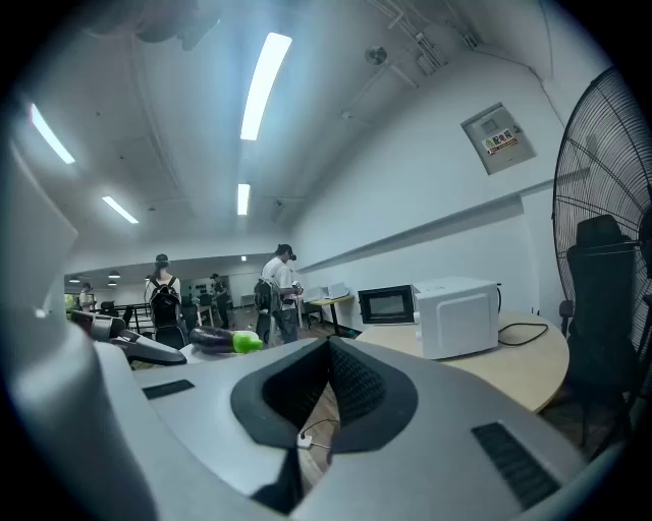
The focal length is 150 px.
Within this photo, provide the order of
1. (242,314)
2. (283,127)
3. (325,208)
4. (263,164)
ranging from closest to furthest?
(283,127)
(263,164)
(325,208)
(242,314)

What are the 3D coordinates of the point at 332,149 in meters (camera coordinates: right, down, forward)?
(0.078, -1.893, 2.236)

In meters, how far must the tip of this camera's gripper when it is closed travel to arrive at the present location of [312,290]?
2.988

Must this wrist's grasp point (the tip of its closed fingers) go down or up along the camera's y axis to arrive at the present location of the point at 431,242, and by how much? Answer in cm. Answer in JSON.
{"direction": "up", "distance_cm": 25.9}

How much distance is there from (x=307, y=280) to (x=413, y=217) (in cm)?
339.1

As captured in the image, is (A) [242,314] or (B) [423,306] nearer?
(B) [423,306]

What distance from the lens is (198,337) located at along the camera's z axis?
19.0cm

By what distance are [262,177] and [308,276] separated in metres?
2.707

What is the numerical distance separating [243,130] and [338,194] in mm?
1737

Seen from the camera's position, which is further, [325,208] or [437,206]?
[325,208]

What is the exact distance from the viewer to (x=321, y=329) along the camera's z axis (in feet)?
10.695

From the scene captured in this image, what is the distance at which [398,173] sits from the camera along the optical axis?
1.541 metres

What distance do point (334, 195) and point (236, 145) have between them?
182.9 cm

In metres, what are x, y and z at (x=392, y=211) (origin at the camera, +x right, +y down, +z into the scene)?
(0.772, -0.607, 1.705)

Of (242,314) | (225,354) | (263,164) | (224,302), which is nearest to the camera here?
(225,354)

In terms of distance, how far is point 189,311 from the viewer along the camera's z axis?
71.24 inches

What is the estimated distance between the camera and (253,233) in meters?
4.555

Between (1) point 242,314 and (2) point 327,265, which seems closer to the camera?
(2) point 327,265

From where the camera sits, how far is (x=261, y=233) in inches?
184.65

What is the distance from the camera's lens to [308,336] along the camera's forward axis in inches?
117.64

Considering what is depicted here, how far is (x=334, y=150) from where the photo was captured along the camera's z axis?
7.416ft

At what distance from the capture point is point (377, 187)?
184.5 centimetres

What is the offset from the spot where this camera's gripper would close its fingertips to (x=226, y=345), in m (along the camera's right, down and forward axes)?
(-0.142, 0.070, 0.080)

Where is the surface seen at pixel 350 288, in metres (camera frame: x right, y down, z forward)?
(0.416, 0.482, 2.734)

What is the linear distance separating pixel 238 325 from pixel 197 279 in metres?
2.357

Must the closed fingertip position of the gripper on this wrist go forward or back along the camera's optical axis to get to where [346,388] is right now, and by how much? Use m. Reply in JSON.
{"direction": "back", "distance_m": 0.027}

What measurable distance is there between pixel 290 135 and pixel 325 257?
7.370 ft
